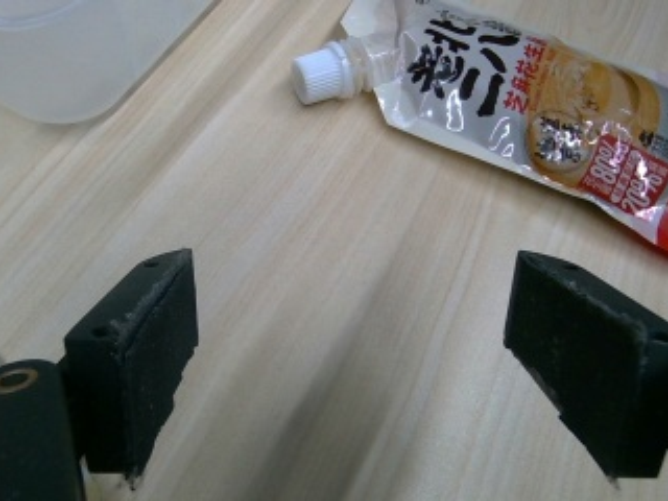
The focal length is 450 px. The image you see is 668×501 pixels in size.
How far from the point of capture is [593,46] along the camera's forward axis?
22.0 centimetres

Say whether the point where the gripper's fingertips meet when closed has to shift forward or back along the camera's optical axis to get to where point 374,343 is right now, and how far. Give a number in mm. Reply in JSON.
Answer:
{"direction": "forward", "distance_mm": 30}

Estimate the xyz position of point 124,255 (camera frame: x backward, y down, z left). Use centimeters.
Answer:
(-14.2, 0.2, 6.7)

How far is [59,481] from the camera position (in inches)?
1.76

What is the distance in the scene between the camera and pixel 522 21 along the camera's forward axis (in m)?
0.220

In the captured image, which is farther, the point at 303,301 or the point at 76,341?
the point at 303,301

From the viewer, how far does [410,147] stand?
17.8 centimetres

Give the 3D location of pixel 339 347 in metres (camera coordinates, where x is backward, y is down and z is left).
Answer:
(-0.142, 0.030, -0.001)

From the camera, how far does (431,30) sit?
0.179 m

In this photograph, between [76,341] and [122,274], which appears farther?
[122,274]

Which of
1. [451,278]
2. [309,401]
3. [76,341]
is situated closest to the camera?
[76,341]

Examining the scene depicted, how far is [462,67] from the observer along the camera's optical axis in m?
0.173

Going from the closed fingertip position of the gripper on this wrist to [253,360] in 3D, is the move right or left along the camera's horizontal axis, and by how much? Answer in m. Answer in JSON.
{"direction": "left", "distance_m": 0.029}

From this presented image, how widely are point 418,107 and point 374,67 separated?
0.022 m

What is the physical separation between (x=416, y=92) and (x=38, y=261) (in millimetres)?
144

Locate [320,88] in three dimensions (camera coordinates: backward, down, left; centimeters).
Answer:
(-16.9, -6.0, 0.5)

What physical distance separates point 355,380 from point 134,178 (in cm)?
10.0

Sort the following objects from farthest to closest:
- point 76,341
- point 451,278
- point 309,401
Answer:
point 451,278
point 309,401
point 76,341

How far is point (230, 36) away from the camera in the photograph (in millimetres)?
186

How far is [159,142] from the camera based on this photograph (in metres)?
0.160

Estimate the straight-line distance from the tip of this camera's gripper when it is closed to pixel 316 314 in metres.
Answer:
0.035

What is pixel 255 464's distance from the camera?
0.409 ft

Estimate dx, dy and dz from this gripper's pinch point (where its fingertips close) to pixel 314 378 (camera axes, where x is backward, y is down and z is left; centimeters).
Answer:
(-2.3, 3.1, 1.0)

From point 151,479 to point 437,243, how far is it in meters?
0.115

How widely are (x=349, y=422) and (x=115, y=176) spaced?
0.112 metres

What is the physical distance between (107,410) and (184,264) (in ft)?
0.101

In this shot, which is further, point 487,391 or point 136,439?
point 487,391
